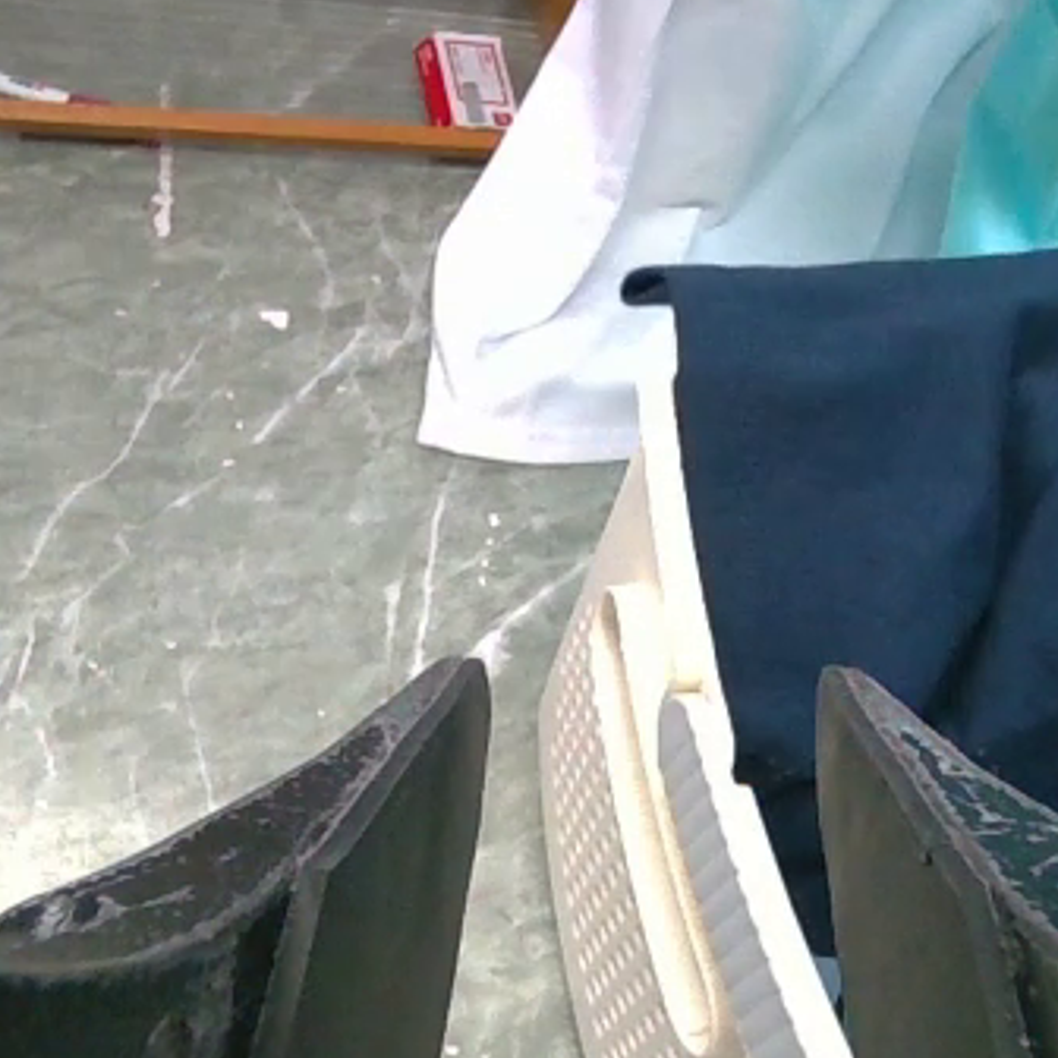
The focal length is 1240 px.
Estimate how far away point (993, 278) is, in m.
0.357
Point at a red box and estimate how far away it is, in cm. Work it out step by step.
Pixel: (467, 80)
Edge pixels: (423, 81), (511, 81)
Size in the image = 511 − 423 = 88 px
True size ≈ 4.5 cm
Depth = focal length × true size / size in the image = 1240 × 4.5 / 88 = 63.4 cm
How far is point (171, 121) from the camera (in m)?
0.561
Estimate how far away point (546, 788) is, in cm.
43.0
